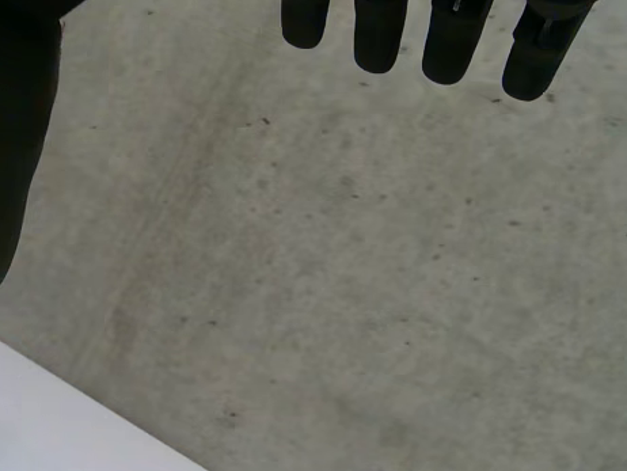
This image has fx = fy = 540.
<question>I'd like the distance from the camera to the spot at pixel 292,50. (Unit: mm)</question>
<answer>681 mm</answer>
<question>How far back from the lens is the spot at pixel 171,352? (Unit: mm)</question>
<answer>672 mm</answer>
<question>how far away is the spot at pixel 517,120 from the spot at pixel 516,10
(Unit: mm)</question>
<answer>131 mm</answer>
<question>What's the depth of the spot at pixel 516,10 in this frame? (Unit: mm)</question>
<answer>655 mm</answer>
